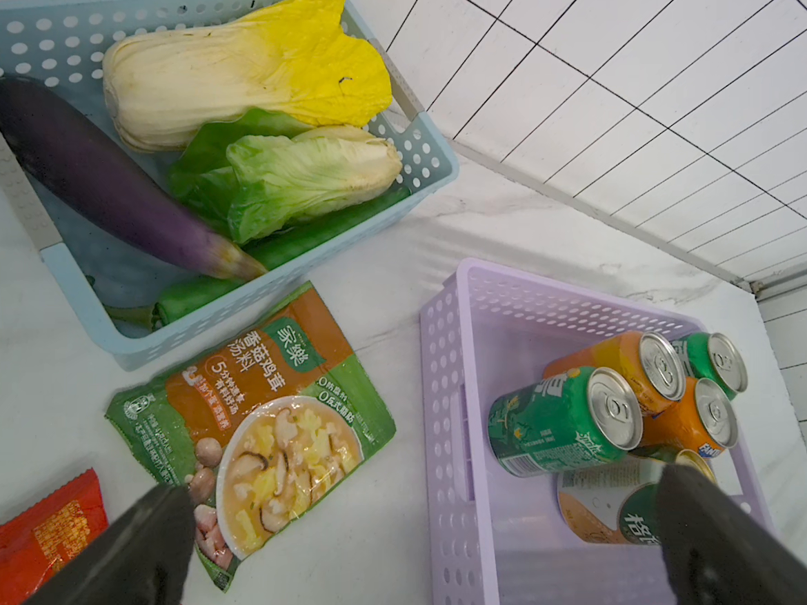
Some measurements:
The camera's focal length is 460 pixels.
Do you need to move left to be aligned with the lilac basket near (523, 586)?
A. No
B. Yes
A

To point the jaws dead-on at the blue basket near (36, 37), how much should they move horizontally and vertically in the gripper's frame?
A. 0.224 metres to the right and 0.061 metres up
B. 0.224 metres to the right and 0.061 metres down
C. 0.224 metres to the left and 0.061 metres up
D. 0.224 metres to the left and 0.061 metres down
C

up or down, gripper frame, gripper line to the lilac basket near (523, 586), how far
A. 0.312 metres up
B. 0.312 metres down
B

